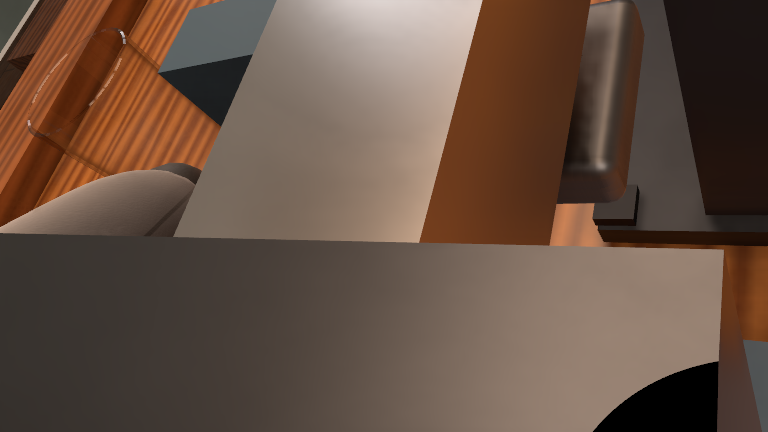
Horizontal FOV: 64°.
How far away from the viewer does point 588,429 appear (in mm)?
18

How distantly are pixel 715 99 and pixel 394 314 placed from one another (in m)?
0.19

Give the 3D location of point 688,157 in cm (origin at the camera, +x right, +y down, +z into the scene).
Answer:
(12.5, -2.4, 25.2)

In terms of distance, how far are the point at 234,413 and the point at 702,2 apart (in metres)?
0.16

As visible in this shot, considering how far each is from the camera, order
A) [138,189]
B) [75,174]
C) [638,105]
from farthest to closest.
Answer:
[75,174] > [638,105] > [138,189]

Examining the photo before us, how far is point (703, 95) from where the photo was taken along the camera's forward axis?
179mm

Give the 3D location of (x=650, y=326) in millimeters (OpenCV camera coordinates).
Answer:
(8, 3, 19)

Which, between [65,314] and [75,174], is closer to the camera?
[65,314]

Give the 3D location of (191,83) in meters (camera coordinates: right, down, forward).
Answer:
(-0.028, -0.019, 0.088)

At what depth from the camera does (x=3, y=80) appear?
356.2 cm

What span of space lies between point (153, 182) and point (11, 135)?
0.55m

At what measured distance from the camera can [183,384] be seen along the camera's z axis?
0.090 ft

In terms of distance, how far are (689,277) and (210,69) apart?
0.248 ft

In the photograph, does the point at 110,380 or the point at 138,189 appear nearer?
the point at 110,380

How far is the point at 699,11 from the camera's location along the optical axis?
0.15m

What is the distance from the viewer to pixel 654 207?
249mm

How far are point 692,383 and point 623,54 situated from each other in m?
0.05

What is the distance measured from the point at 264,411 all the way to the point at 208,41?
71 millimetres

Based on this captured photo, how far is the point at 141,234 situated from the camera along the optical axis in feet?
0.32

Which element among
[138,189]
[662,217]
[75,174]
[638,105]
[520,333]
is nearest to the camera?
[520,333]

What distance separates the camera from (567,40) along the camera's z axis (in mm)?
58

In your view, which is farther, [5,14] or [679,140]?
[5,14]

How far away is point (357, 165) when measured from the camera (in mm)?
40
